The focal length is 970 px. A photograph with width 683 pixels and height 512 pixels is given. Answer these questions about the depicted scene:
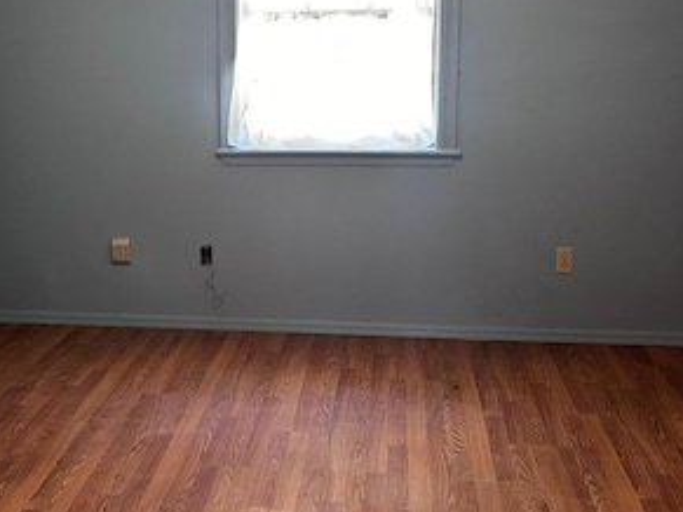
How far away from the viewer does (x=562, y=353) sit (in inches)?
179

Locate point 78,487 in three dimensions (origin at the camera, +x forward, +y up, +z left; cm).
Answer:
(313, -75, 86)

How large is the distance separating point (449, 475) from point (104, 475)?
3.75 feet

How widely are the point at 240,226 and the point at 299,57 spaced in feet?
2.82

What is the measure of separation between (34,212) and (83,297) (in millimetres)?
492

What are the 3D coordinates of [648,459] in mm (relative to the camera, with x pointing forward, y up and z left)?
(3464, -682, -1031)

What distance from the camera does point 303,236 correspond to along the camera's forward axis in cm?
467

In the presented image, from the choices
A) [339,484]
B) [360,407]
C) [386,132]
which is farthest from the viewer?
[386,132]

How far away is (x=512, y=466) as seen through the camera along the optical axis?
3.38m

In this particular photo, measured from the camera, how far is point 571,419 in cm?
379

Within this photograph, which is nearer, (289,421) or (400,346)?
(289,421)

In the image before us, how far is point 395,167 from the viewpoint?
180 inches

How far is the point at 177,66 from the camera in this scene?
4.53m

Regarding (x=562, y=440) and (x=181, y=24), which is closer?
(x=562, y=440)

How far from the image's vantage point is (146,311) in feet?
15.7

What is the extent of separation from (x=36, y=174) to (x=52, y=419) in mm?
1491

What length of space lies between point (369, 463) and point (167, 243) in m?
1.81

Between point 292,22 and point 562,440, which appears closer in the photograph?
point 562,440

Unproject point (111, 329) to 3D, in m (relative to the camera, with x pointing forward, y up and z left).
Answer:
(4.75, -0.37, 1.15)

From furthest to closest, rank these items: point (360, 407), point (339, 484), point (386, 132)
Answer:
point (386, 132), point (360, 407), point (339, 484)

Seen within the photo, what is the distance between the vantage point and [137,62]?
14.9ft

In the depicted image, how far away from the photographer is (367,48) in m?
4.43

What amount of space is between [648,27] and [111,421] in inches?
113
